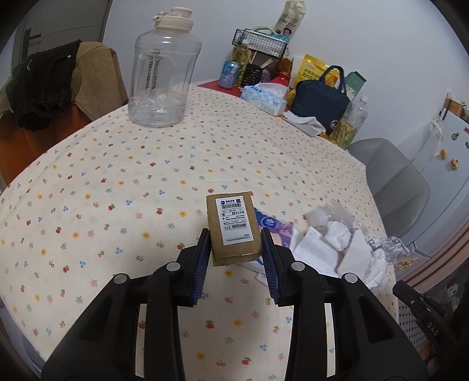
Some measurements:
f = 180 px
For the white tissue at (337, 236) to come early in a sideways sweep across the picture, which side should the sweep start on, left or right?
A: left B: right
-> B
Should the camera swing left or right to bring the white tissue toward the centre of the view?
A: right B: left
-> A
